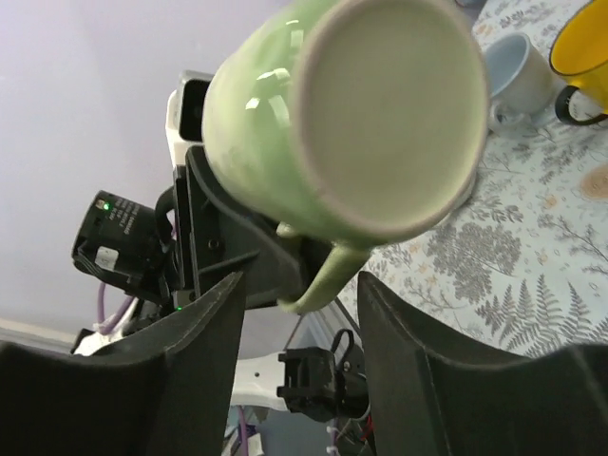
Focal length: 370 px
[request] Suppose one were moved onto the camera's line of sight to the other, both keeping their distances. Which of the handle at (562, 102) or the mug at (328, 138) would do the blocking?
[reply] the mug
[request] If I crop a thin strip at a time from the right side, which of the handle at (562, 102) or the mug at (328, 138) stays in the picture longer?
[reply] the mug
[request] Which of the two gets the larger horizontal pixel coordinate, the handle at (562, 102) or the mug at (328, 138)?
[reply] the handle
